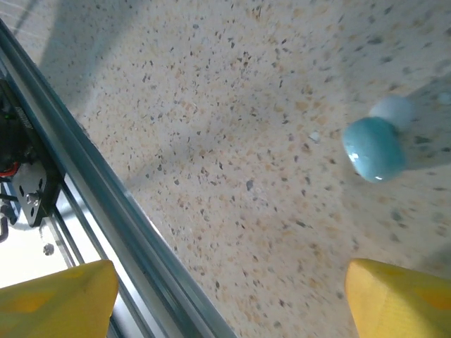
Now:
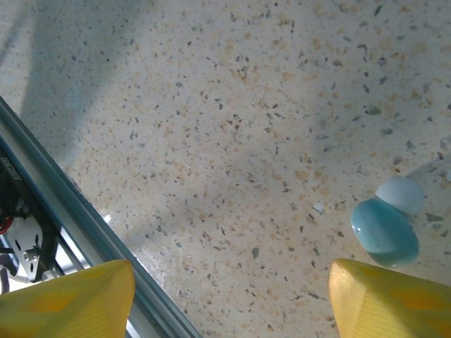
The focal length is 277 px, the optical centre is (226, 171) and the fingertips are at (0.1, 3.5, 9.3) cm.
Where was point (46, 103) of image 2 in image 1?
[66, 52]
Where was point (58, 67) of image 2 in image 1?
[81, 17]
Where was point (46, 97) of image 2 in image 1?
[66, 47]
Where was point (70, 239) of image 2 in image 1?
[72, 184]
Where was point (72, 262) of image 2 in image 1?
[71, 207]
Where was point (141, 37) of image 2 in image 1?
out of view
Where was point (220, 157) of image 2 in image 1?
[226, 93]
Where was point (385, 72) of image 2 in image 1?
[391, 3]
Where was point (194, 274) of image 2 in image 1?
[188, 210]
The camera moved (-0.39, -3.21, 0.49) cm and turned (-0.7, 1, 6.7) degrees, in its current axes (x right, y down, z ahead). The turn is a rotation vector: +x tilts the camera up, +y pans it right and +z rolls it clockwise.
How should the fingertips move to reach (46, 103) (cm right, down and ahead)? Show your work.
Same point in image 1: (66, 52)
Lens distortion: small
Without the rotation = (66, 52) rotated by (0.7, -1, -6.7) degrees = (45, 67)
Shift in y = 67 - 103 = -36 px
Pixels from centre = 67 - 171 = -104 px
Depth = (focal length · move down - pixels from centre · move ahead) / shift = (277 · (-3.21) - (-104) · 0.49) / (-36) = (-889.17 - (-50.96)) / (-36) = -838.21 / (-36) = 23.3 cm
Right of the camera ≈ -15.3 cm
Down from the camera ≈ -5.9 cm
From the fingertips = (right, down, depth) - fingertips = (-15.3, -5.9, 23.3) - (0.1, 3.5, 9.3) = (-15.4, -9.4, 14.0) cm
Between the fingers? no
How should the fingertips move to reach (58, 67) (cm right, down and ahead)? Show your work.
Same point in image 1: (81, 17)
Lens distortion: small
Without the rotation = (81, 17) rotated by (0.7, -1, -6.7) degrees = (56, 30)
Shift in y = 30 - 67 = -37 px
Pixels from centre = 30 - 171 = -141 px
Depth = (focal length · move down - pixels from centre · move ahead) / shift = (277 · (-3.21) - (-141) · 0.49) / (-37) = (-889.17 - (-69.09)) / (-37) = -820.08 / (-37) = 22.2 cm
Right of the camera ≈ -13.7 cm
Down from the camera ≈ -8.5 cm
From the fingertips = (right, down, depth) - fingertips = (-13.7, -8.5, 22.2) - (0.1, 3.5, 9.3) = (-13.8, -12.0, 12.9) cm
Between the fingers? no
